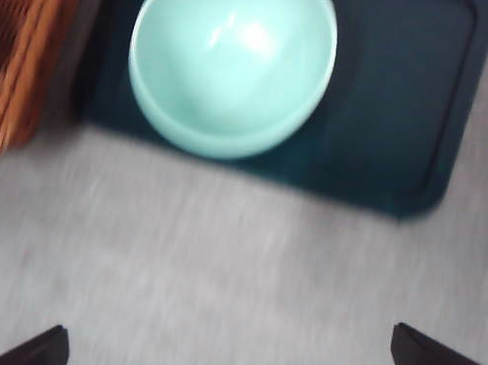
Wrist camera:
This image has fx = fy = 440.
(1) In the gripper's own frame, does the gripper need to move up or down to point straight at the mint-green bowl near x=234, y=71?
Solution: up
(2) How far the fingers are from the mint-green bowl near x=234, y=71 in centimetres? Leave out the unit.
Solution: 23.3
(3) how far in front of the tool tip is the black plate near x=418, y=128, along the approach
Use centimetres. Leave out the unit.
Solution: 19.0
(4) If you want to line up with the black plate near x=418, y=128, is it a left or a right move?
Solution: right
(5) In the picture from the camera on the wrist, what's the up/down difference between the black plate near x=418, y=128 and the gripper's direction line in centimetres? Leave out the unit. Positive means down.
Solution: -3.1
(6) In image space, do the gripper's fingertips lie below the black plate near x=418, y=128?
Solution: yes
